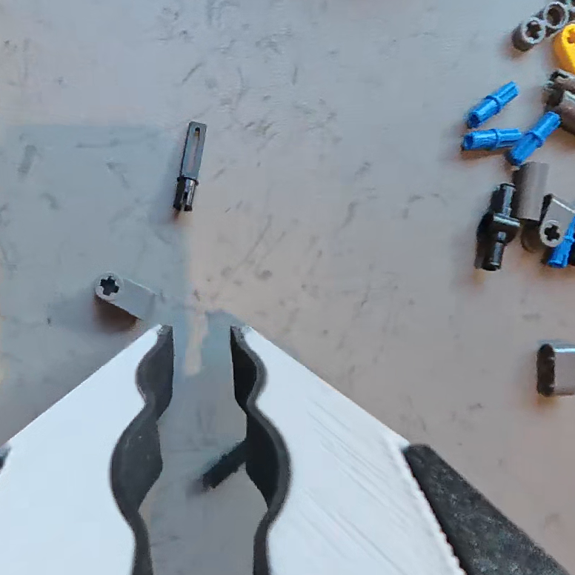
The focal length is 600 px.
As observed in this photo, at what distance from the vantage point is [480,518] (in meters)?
0.083

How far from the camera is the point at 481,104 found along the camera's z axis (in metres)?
0.185

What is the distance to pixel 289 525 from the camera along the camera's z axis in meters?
0.078

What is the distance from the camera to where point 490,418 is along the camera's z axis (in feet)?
0.591

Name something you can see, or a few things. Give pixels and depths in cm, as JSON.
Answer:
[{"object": "small black pin", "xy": [222, 470], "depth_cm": 15.4}, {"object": "grey axle connector", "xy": [124, 296], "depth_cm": 15.1}]

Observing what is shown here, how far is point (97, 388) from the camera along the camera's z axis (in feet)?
0.347

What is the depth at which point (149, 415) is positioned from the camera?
0.100 metres

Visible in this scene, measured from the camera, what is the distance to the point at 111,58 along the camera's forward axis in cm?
16.4

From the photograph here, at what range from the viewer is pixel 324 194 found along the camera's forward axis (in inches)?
6.88
